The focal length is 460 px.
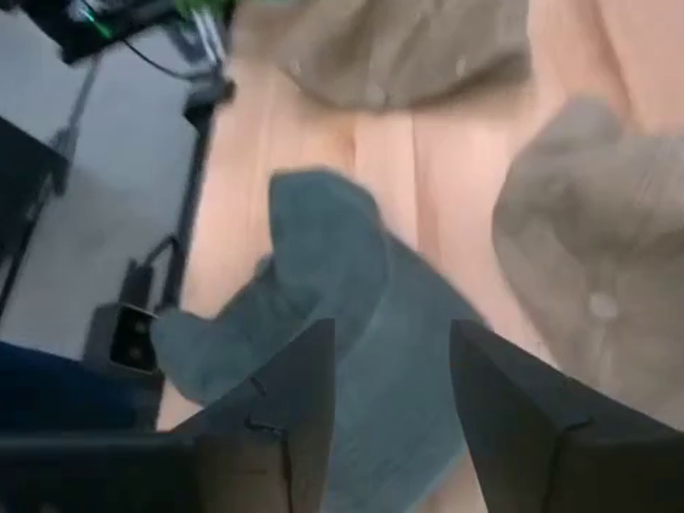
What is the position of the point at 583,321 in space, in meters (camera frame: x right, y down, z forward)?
(0.117, 0.031, 0.220)

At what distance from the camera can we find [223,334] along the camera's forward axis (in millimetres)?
283

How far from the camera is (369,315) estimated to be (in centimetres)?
24.5

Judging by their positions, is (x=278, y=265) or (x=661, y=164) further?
(x=278, y=265)

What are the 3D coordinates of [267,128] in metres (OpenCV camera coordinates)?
(-0.066, -0.113, 0.411)

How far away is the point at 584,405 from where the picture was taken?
0.212 ft

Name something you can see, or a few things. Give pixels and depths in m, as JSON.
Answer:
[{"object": "green hat", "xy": [331, 305], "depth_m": 0.252}]

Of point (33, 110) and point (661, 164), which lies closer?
point (661, 164)

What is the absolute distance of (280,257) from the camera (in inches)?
11.30

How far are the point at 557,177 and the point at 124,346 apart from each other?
11.38 inches

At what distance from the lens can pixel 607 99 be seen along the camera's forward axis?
0.28 meters

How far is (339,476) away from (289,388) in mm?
172

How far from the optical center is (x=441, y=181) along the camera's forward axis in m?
0.31

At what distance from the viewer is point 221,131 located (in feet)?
1.43

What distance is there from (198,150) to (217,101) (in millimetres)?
54

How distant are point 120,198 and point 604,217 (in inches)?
76.04

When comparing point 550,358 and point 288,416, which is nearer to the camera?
point 288,416

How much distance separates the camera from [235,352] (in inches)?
10.65
